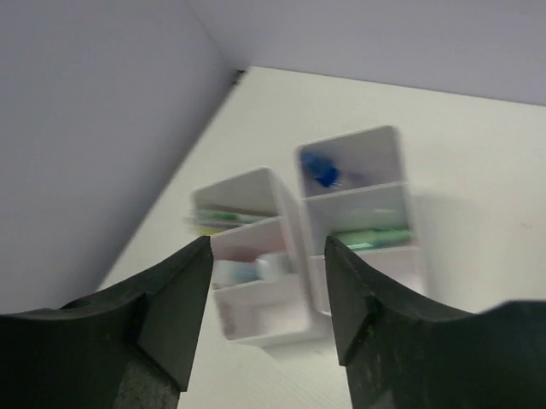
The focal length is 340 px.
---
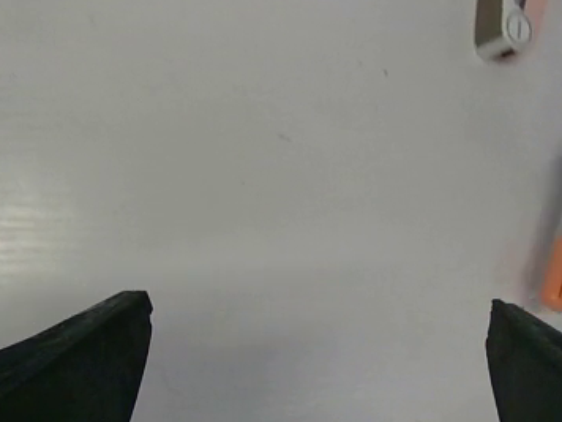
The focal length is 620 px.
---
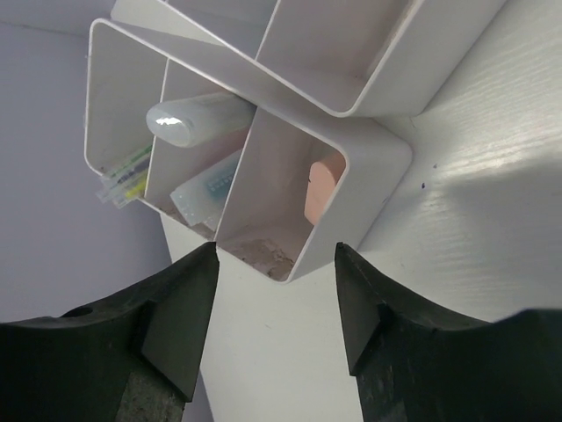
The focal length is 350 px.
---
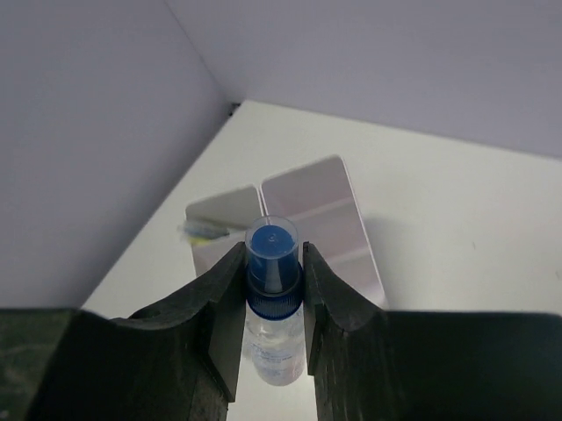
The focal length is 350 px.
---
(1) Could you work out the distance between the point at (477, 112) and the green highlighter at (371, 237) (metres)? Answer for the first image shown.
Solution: Looks like 0.209 metres.
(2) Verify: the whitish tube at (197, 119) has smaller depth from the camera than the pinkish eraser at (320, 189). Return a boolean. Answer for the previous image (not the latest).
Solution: true
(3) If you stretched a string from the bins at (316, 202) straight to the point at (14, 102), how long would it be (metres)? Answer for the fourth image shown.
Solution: roughly 0.434 metres
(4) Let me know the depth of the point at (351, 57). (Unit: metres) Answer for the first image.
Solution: 0.471 metres.
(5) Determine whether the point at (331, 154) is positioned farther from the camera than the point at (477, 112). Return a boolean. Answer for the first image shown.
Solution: false
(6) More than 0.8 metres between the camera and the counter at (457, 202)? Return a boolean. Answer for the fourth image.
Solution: false
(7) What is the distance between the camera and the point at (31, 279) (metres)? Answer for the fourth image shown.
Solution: 0.542 metres from the camera.
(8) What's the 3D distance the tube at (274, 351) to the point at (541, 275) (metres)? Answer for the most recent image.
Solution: I get 0.344 metres.
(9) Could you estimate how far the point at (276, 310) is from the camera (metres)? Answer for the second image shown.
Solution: About 0.319 metres.
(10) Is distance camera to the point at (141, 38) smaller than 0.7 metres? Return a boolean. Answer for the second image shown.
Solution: true
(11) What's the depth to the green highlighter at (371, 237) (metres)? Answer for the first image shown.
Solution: The green highlighter at (371, 237) sits about 0.354 metres away.
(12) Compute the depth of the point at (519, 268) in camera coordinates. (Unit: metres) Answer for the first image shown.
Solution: About 0.314 metres.
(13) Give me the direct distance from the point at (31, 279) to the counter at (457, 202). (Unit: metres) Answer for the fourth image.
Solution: That's roughly 0.643 metres.
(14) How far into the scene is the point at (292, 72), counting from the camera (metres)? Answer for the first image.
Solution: I'd estimate 0.572 metres.
